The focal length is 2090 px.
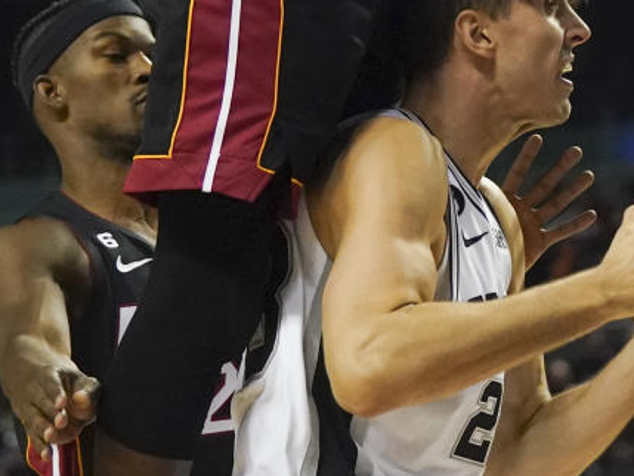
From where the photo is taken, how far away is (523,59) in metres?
3.24

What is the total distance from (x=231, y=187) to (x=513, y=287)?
0.66 m

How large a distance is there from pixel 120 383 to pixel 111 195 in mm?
905

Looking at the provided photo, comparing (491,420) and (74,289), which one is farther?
(74,289)

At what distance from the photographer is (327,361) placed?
294 cm

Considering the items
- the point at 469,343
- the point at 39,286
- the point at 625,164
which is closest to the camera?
the point at 469,343

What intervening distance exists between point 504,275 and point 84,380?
691 millimetres

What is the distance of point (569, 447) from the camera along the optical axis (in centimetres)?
353

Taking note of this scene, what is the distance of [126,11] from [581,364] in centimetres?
1243

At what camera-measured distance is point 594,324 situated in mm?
2820

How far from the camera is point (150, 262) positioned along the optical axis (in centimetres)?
413

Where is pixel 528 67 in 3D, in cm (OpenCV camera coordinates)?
(33, -26, 324)

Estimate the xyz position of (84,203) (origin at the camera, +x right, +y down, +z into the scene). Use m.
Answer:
(-0.46, -0.07, 4.17)

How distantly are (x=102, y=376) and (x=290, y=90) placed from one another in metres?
1.00

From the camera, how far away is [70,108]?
13.6 feet

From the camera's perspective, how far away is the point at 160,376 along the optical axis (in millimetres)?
3275

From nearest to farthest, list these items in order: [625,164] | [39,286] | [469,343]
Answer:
[469,343], [39,286], [625,164]

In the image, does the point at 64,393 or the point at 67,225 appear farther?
the point at 67,225

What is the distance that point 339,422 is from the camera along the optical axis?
10.2 feet

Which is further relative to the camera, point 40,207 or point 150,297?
point 40,207

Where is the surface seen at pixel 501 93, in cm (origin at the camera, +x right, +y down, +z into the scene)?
(29, -22, 325)

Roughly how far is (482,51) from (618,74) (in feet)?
64.6

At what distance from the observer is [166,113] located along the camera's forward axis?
10.6 feet
